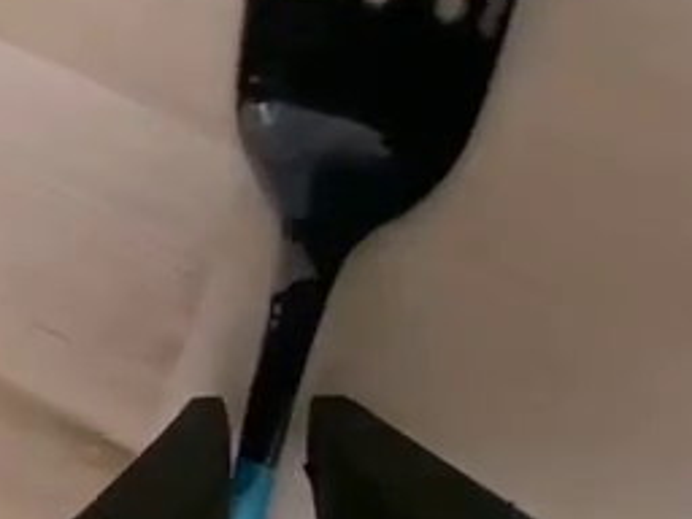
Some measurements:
Along the camera's viewing axis, the spot at 25,377 is 98 mm out.
Taking depth into account, the spot at 14,385 and the spot at 25,377 are 2 mm apart.
From where the picture was taken, the spot at 14,385 is about 98 mm away.
The photo places the spot at 682,120 at a depth of 75 mm.
The distance between the lens and the spot at 177,309 is 90 mm.
Measured point to point, the spot at 177,309 and the spot at 244,379 are 10 mm apart.
In camera coordinates, the spot at 244,379 has a depth of 91 mm.
